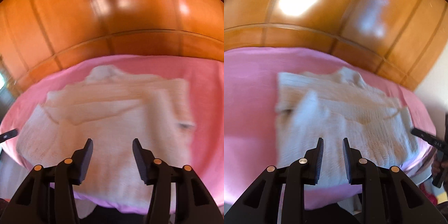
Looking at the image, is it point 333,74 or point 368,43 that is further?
point 368,43

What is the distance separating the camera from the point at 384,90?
20.83 inches

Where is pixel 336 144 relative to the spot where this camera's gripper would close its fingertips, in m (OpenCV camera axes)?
(0.004, 0.018, 0.052)

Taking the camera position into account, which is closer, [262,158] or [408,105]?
[262,158]

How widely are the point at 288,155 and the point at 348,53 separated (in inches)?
24.06

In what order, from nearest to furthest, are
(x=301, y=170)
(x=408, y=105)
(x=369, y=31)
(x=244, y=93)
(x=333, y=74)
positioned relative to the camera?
(x=301, y=170), (x=244, y=93), (x=333, y=74), (x=369, y=31), (x=408, y=105)

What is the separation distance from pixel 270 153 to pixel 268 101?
0.121 metres

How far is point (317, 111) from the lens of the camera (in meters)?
0.210

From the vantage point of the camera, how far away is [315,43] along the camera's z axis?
46.7 cm

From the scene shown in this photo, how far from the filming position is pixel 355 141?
8.05 inches

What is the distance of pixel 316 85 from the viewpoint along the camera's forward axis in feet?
0.937

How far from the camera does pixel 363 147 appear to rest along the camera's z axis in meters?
0.201

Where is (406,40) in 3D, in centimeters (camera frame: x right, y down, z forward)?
(52.0, -52.9, 52.1)

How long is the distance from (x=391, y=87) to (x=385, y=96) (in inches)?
12.03

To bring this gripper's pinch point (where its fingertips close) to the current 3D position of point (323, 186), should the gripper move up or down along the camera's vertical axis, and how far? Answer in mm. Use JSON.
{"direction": "down", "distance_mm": 77}

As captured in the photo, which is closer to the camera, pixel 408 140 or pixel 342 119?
pixel 342 119

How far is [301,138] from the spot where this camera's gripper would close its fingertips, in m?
0.060

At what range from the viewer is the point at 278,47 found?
41.6 centimetres

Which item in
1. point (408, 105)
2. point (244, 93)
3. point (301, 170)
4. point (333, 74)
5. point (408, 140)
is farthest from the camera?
point (408, 105)

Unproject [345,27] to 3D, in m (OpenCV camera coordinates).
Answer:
(0.054, -0.448, 0.429)

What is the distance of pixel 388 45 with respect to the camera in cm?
55.0

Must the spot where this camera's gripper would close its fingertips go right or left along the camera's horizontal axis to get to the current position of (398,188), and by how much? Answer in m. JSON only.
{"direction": "right", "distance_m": 0.043}

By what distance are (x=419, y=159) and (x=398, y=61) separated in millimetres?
713

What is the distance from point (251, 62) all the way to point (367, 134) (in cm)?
43.6

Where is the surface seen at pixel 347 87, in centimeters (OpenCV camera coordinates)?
(3.6, -7.9, 33.2)

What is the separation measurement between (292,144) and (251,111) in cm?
12.2

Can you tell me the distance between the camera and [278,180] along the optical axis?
0.058 m
